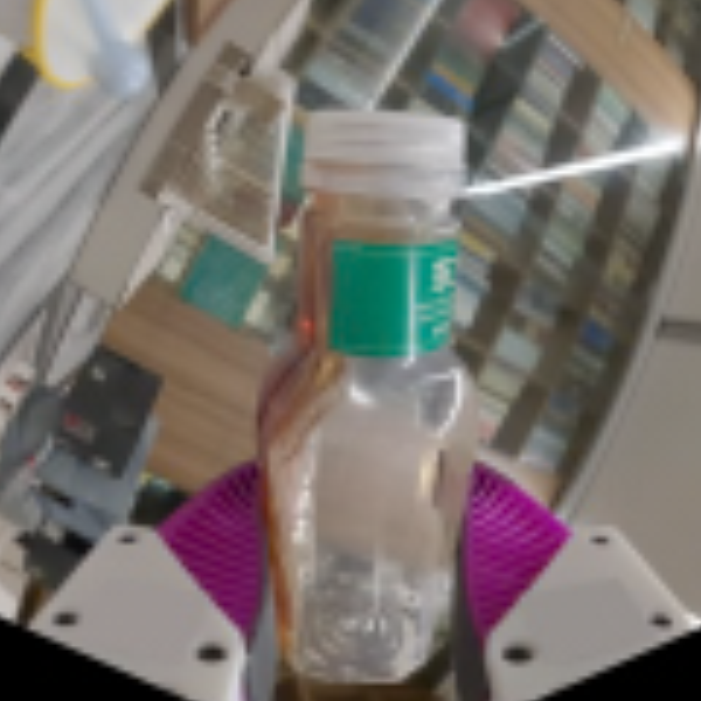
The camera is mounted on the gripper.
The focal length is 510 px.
Could you estimate how far pixel 581,435 is from the camera? Report lengths in meters. A rough figure will do. Use a full sentence. From the viewpoint of this photo, pixel 581,435 is 2.8 meters away.
Please report the distance between the lens and pixel 581,516. Report lengths in meters. A rough figure will do. Use a full sentence. In camera coordinates, pixel 581,516 has a depth of 2.8 meters.
Ranking pixel 108,67 and pixel 184,458 by distance from the camera, which comes out farther? Use a full sentence. Between pixel 108,67 and pixel 184,458, the more distant from the lens is pixel 184,458.
